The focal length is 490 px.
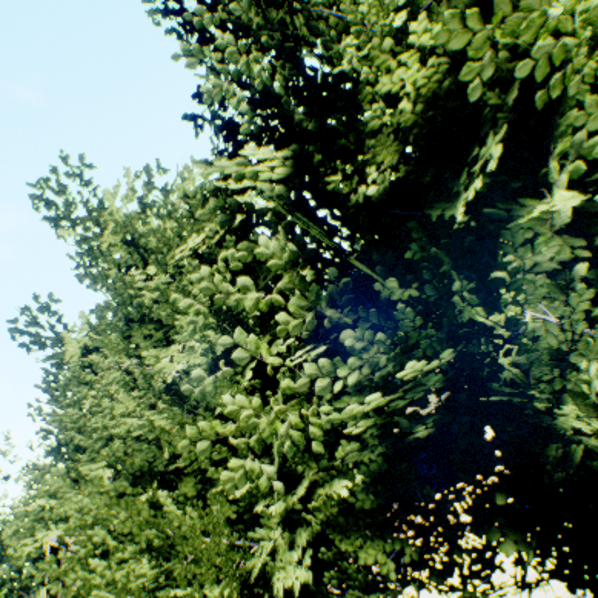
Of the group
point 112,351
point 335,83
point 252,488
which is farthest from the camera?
point 112,351

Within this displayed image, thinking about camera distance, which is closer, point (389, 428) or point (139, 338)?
point (389, 428)

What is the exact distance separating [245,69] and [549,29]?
962 millimetres

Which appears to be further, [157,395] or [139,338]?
[139,338]

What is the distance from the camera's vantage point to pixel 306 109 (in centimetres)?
301

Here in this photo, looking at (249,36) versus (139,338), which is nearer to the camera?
(249,36)

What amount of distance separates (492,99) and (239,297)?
133cm

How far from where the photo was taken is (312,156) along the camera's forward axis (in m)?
2.93

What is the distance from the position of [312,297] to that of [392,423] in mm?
625

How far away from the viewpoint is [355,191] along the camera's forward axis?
2.83m

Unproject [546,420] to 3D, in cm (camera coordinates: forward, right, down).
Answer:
(169, 83, 42)

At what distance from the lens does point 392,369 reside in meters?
1.85

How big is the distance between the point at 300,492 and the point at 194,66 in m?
2.87

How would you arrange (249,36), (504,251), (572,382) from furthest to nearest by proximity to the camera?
1. (249,36)
2. (572,382)
3. (504,251)

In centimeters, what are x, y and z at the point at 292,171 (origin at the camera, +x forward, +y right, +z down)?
(273, -4, -67)

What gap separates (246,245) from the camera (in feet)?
8.69

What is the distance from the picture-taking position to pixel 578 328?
5.28 feet

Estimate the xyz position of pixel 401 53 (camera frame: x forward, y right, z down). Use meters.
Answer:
(2.14, 0.41, -0.98)

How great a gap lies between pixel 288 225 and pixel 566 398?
1584 mm

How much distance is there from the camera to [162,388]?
3.99 metres

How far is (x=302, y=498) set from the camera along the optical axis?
3692 mm

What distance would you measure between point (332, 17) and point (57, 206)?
3.57 metres

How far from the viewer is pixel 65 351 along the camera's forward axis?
7.08m
